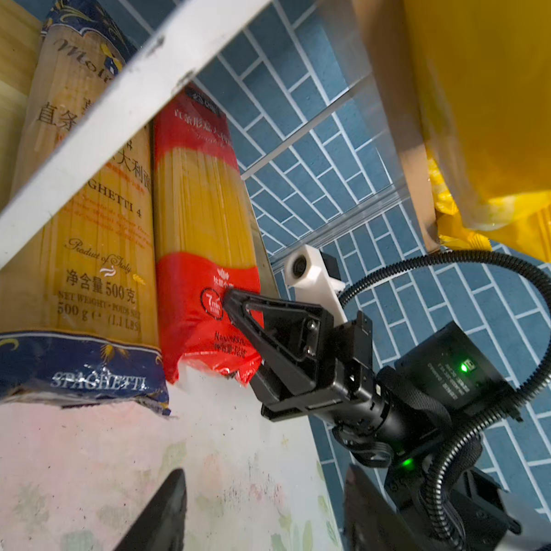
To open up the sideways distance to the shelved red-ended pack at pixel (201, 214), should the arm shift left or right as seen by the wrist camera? right
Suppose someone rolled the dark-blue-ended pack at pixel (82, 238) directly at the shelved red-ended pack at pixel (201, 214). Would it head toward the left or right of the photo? right
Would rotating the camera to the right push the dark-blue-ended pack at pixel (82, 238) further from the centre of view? yes
